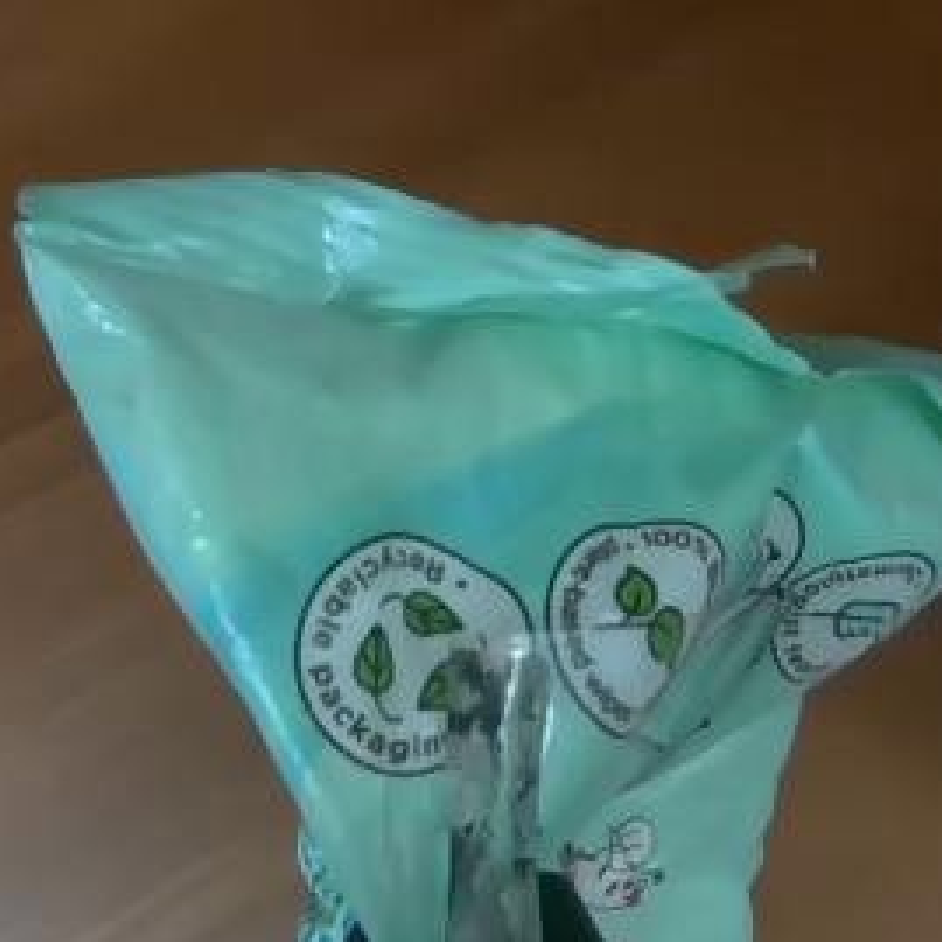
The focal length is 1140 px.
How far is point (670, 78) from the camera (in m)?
0.239
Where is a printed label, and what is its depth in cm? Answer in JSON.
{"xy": [400, 597], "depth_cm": 8.3}
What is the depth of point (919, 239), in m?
0.232
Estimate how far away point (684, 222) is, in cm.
23.5
